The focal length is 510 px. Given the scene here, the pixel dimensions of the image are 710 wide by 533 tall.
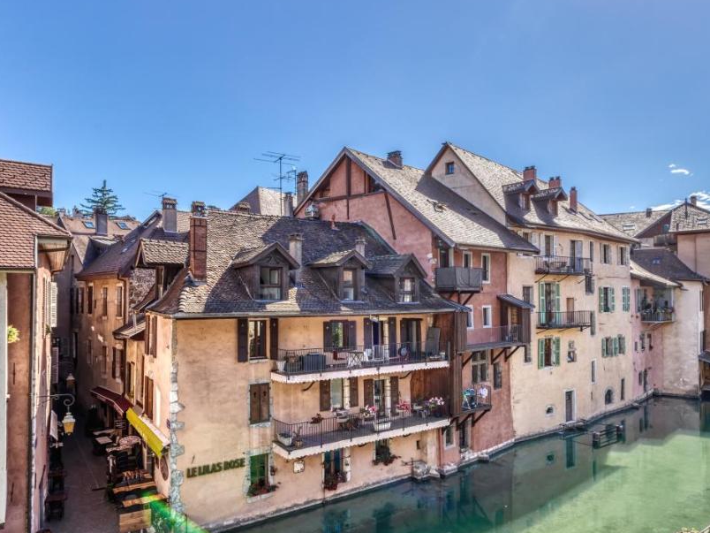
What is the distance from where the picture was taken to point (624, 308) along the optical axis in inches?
1385

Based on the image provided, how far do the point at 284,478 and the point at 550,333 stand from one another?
700 inches

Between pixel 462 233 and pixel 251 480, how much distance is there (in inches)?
566

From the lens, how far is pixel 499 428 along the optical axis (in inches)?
1002

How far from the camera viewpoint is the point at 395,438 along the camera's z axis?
21.2m

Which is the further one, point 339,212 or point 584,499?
point 339,212

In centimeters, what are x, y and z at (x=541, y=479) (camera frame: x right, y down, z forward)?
(825, 947, 2234)

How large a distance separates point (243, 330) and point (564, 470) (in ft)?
55.1

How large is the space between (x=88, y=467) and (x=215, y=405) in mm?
8805

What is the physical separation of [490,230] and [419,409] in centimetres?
1071

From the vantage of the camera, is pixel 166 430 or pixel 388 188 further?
pixel 388 188

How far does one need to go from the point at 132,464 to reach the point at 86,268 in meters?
14.7

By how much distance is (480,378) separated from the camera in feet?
79.6

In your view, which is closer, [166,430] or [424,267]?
[166,430]

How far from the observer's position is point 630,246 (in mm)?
37441

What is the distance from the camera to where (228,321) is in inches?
659

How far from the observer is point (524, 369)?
26954 millimetres

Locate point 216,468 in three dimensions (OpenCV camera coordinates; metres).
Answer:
(-4.58, 6.66, 16.17)

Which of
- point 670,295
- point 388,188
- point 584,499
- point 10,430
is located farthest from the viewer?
point 670,295

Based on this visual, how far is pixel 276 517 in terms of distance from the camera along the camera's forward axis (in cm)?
1745

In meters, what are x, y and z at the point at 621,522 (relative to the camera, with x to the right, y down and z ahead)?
(9.67, 9.36, 18.39)

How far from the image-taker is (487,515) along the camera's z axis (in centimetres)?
1891

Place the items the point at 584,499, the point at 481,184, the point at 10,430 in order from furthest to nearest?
the point at 481,184
the point at 584,499
the point at 10,430
